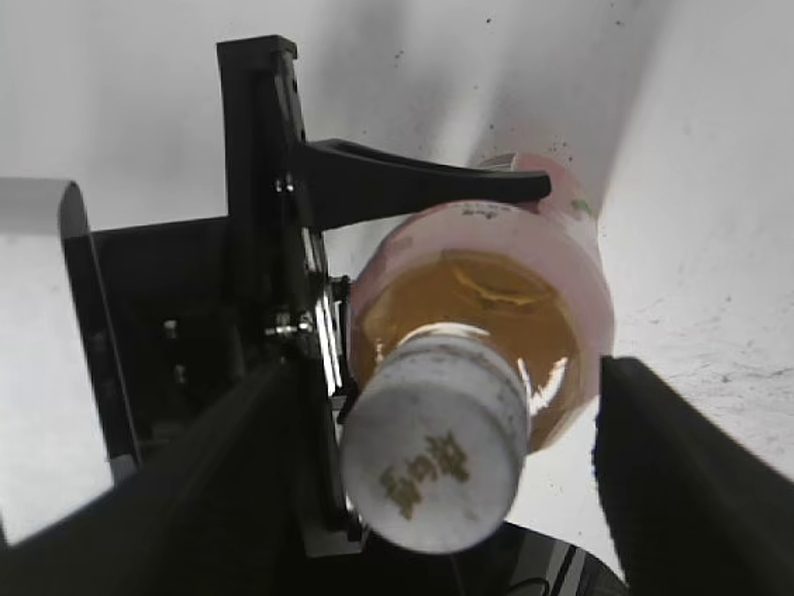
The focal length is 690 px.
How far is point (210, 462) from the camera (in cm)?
8.6
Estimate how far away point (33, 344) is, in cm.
12.1
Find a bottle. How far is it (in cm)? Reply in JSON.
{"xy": [483, 307], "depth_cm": 13.1}
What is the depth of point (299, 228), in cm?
19.0
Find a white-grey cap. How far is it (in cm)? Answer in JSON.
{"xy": [437, 430], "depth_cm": 9.7}
